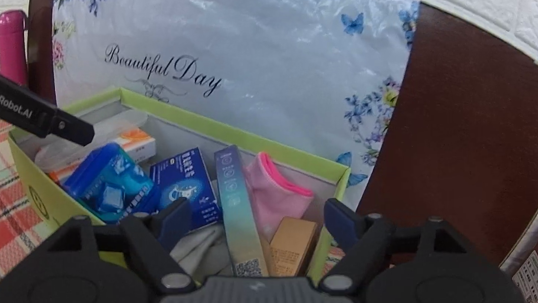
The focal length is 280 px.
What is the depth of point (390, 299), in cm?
4.7
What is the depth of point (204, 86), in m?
0.26
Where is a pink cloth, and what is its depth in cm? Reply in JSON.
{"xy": [274, 191], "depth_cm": 23.8}
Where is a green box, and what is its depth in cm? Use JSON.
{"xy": [341, 176], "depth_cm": 23.1}
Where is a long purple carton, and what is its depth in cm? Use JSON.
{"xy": [239, 213], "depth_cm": 18.3}
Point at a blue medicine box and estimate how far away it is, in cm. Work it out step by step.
Location: (185, 176)
Edge pixels: (157, 204), (211, 184)
Apparent span = √((211 - 157)² + (204 - 184)²) = 58 px
Real span ≈ 4.5 cm
Depth = focal length · real span / apparent span = 280 · 4.5 / 58 = 21.7 cm
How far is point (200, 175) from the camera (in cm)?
22.5
